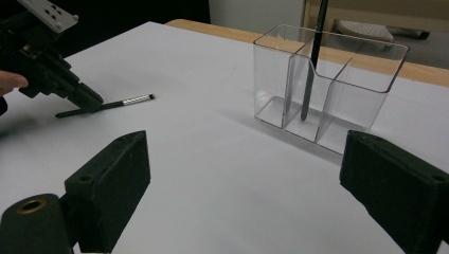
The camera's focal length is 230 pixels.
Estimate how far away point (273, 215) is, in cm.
20.4
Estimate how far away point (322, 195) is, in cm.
21.3
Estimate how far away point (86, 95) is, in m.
0.32
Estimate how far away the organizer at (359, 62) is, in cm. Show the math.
True size ≈ 12.3 cm
Opposite edges: (254, 79), (382, 101)
Size in pixels = √((382 − 254)² + (101 − 79)²) = 130 px
Distance = focal length × true size ÷ size in pixels = 230 × 12.3 ÷ 130 = 21.8 cm
